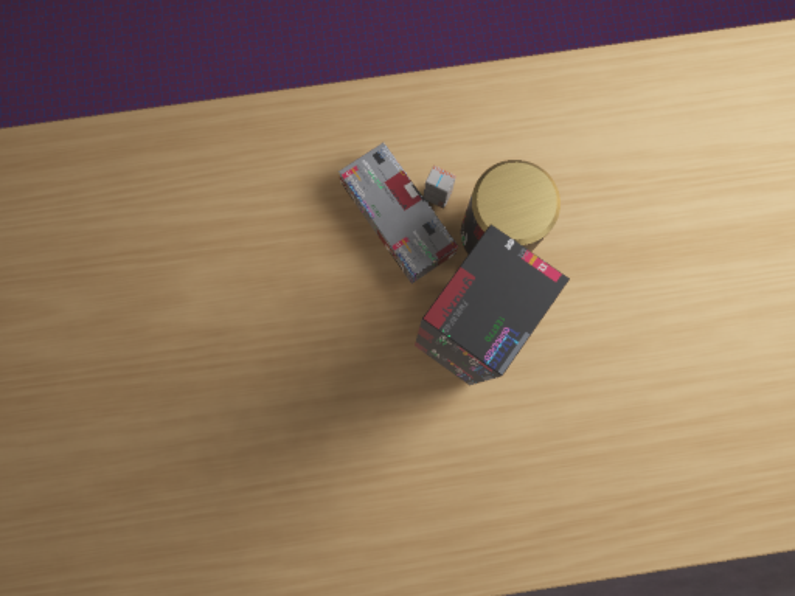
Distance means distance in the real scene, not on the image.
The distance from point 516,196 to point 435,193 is 10.1 centimetres.
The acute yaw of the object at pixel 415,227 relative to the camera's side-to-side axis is 56 degrees.
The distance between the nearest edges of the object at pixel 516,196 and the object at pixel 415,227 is 1.0 centimetres.
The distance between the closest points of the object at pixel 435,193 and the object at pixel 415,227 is 0.6 centimetres.
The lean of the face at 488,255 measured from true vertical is 90 degrees.
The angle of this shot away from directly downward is 9 degrees.
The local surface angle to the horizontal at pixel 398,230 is 0 degrees.
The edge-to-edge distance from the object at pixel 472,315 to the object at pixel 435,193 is 7.3 centimetres.
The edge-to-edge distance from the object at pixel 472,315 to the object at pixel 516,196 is 2.1 centimetres.
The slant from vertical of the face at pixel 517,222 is 90 degrees.
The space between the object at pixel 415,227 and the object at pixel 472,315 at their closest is 2.4 centimetres.
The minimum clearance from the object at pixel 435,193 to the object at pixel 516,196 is 2.2 centimetres.
